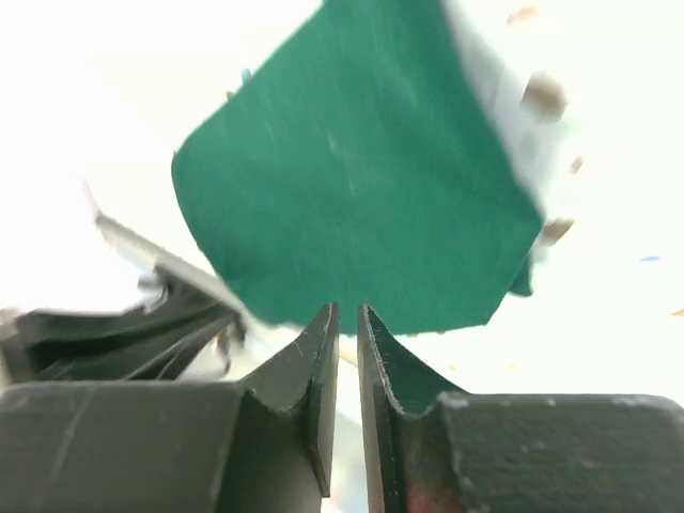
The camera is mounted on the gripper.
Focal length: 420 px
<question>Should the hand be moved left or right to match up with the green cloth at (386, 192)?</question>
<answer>Right.</answer>
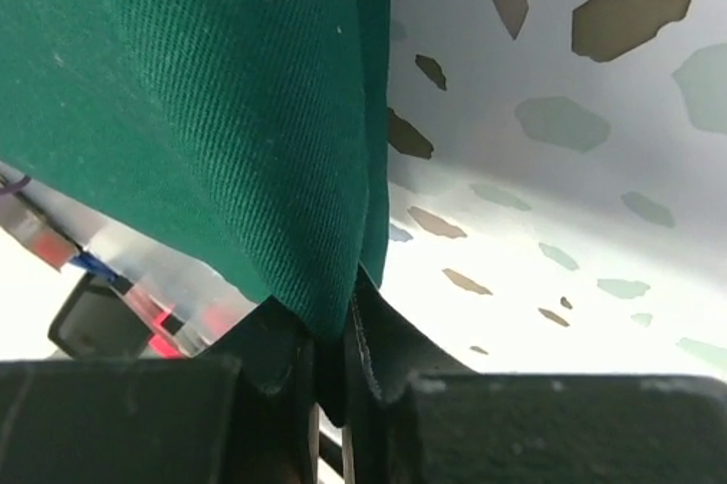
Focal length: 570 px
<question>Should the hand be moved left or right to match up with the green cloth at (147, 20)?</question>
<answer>Left.</answer>
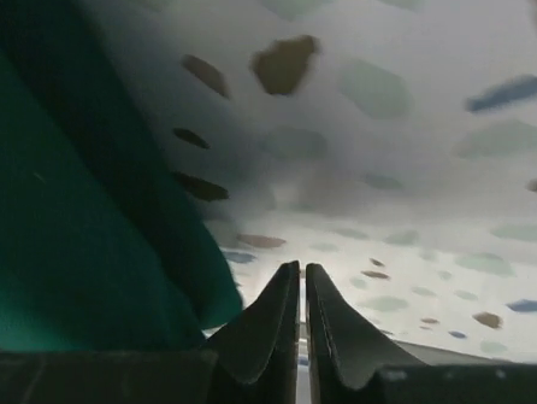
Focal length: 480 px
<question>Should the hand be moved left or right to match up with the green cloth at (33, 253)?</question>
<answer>Left.</answer>
